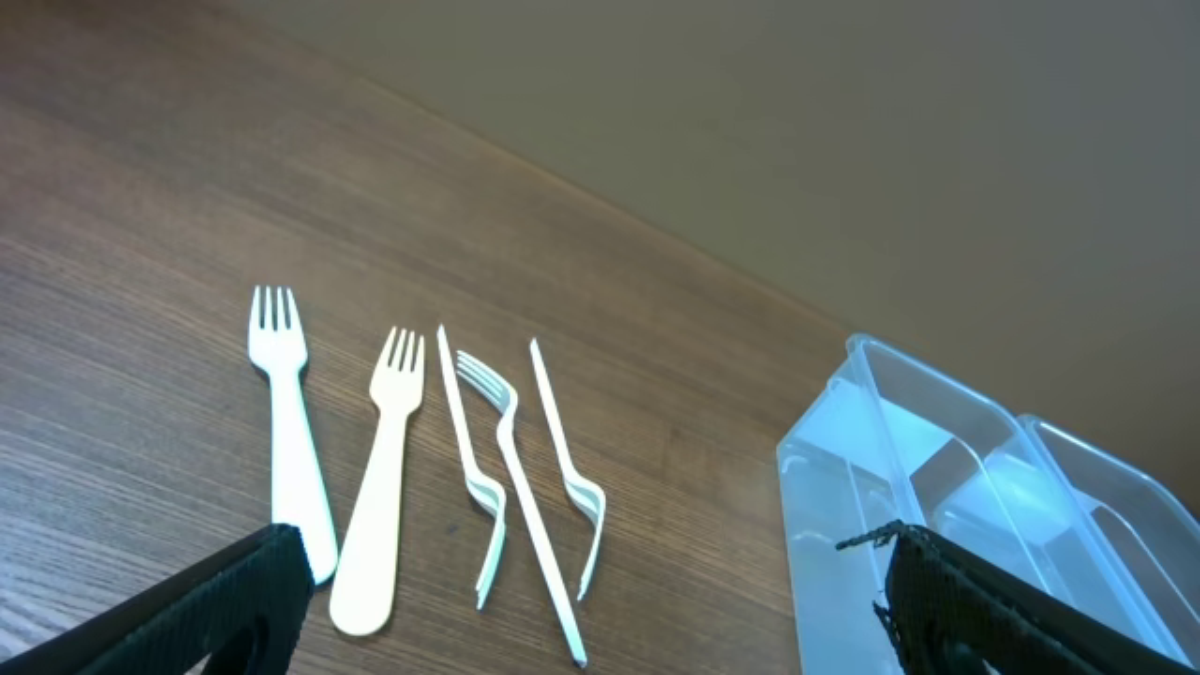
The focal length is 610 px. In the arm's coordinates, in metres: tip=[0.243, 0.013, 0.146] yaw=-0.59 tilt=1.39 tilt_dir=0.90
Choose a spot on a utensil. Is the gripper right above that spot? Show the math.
Utensil: pixel (364, 584)
Going straight down, the gripper lands: below the picture
Offset right in the picture ≈ -0.025 m
Offset up in the picture ≈ 0.073 m
Picture right, in the arm's axes = (cos(yaw), sin(yaw)) = (cos(-0.59), sin(-0.59)) = (0.831, -0.556)
Picture up, in the arm's axes = (-sin(yaw), cos(yaw)) = (0.556, 0.831)
Move = offset right × picture right + offset up × picture up = -0.025 × (0.831, -0.556) + 0.073 × (0.556, 0.831) = (0.020, 0.075) m
Goal = tip + move = (0.243, 0.013) + (0.020, 0.075) = (0.263, 0.088) m
Length of the move = √(0.020² + 0.075²) = 0.078 m
Lined up (within 0.02 m)? 0.078 ≥ 0.02, so no
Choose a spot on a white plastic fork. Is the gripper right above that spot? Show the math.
White plastic fork: pixel (585, 494)
Going straight down, the gripper lands: below the picture
Offset right in the picture ≈ 0.065 m
Offset up in the picture ≈ 0.146 m
Picture right, in the arm's axes = (cos(yaw), sin(yaw)) = (cos(-0.59), sin(-0.59)) = (0.831, -0.556)
Picture up, in the arm's axes = (-sin(yaw), cos(yaw)) = (0.556, 0.831)
Move = offset right × picture right + offset up × picture up = 0.065 × (0.831, -0.556) + 0.146 × (0.556, 0.831) = (0.135, 0.085) m
Goal = tip + move = (0.243, 0.013) + (0.135, 0.085) = (0.378, 0.098) m
Length of the move = √(0.135² + 0.085²) = 0.160 m
Lined up (within 0.02 m)? 0.160 ≥ 0.02, so no
